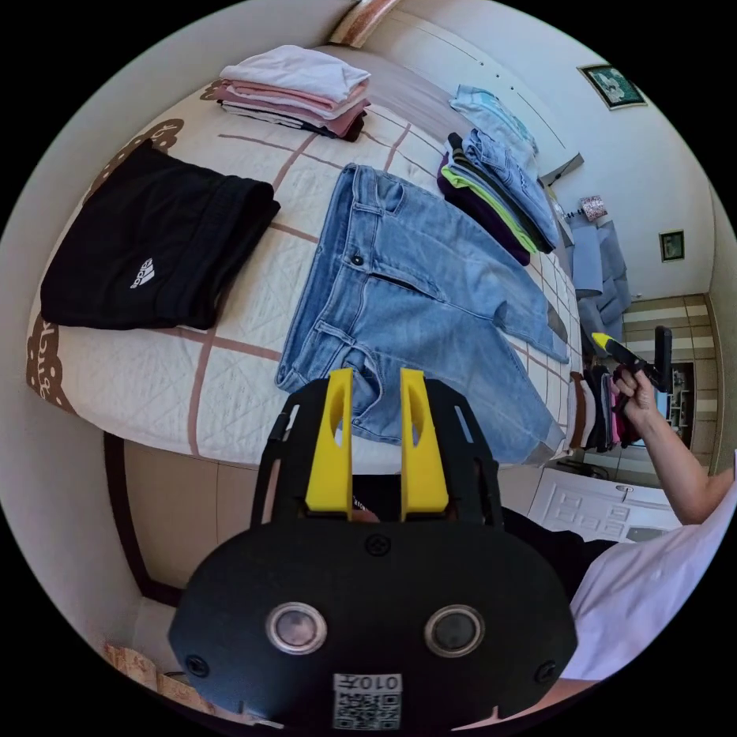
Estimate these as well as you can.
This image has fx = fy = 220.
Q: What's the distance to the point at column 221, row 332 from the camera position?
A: about 274mm
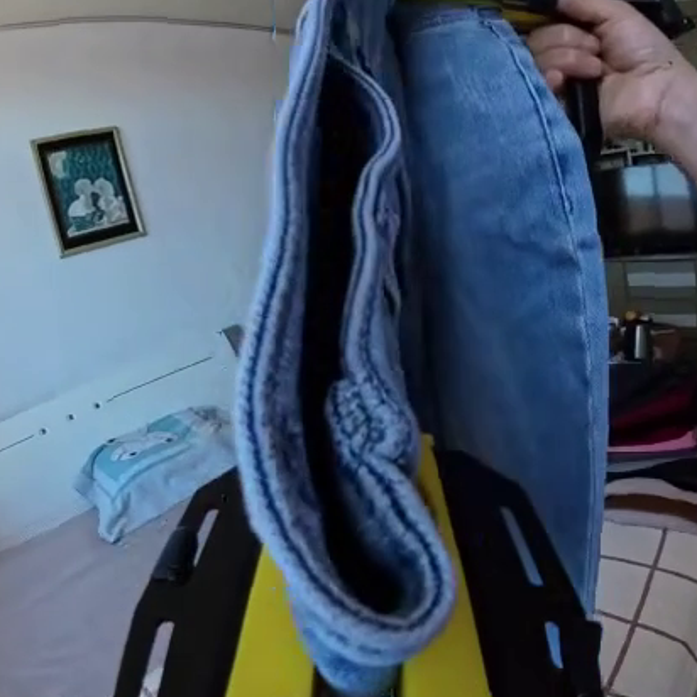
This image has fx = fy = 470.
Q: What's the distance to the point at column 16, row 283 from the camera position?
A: about 2186mm
